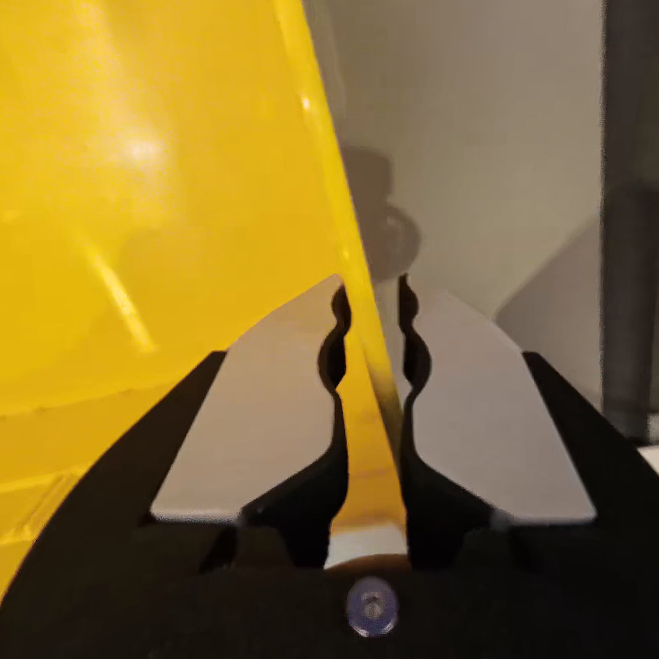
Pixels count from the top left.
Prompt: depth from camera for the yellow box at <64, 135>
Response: about 17 centimetres

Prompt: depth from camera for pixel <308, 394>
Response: about 8 centimetres

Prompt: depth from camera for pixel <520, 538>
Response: about 6 centimetres

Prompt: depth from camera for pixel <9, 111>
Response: about 17 centimetres

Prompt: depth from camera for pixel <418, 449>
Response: about 7 centimetres

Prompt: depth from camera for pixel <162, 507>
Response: about 7 centimetres

